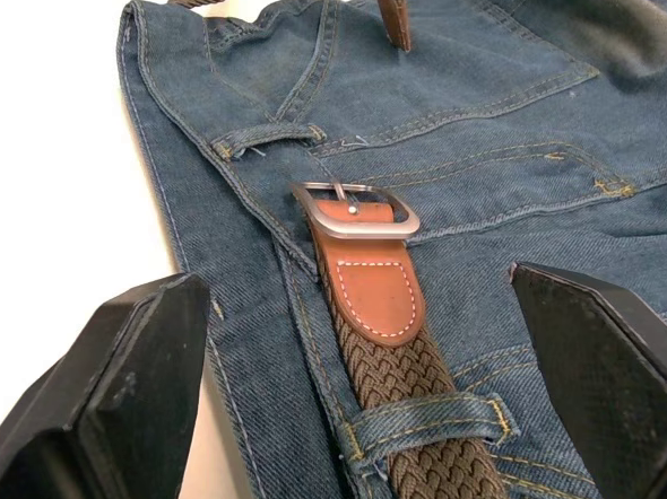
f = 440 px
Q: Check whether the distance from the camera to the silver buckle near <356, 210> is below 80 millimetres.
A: No
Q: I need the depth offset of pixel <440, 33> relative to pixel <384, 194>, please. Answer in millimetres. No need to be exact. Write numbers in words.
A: One hundred seventeen millimetres
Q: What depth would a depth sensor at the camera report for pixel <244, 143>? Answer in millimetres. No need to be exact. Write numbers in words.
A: One hundred ninety-two millimetres
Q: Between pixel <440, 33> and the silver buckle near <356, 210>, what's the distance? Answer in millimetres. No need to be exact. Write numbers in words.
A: Two hundred millimetres
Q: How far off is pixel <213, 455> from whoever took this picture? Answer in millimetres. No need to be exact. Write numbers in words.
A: One hundred twenty-six millimetres
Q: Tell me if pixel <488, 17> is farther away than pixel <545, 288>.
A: Yes
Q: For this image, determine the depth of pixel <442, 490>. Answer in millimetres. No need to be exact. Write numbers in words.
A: One hundred nine millimetres
